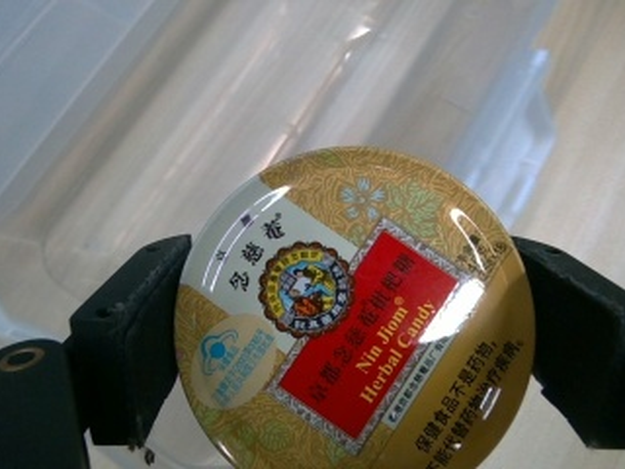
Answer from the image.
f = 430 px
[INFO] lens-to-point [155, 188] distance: 25.2 centimeters
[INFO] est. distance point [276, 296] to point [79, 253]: 21.0 centimeters
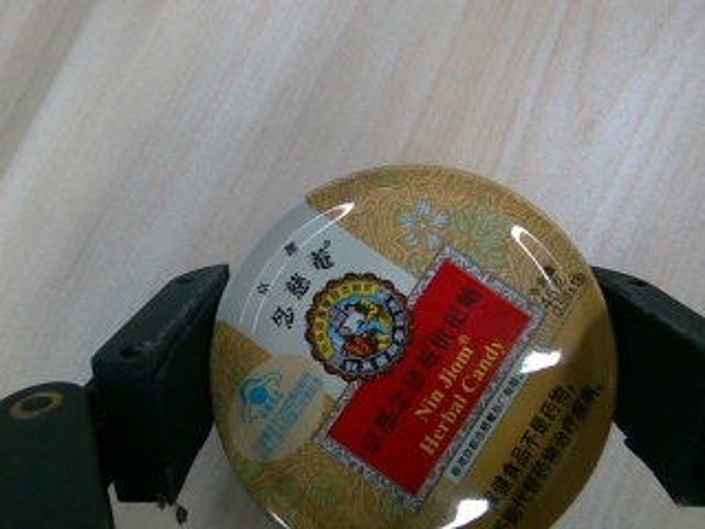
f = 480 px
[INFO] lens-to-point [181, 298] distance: 8.1 centimeters
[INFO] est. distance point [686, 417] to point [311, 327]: 5.7 centimeters
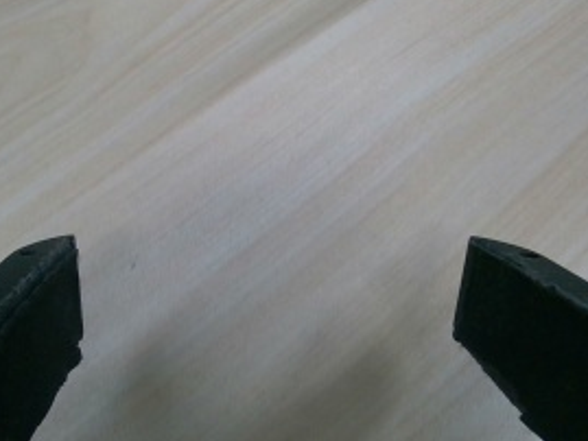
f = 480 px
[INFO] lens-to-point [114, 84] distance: 15.2 centimeters
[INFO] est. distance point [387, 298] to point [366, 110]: 6.1 centimeters
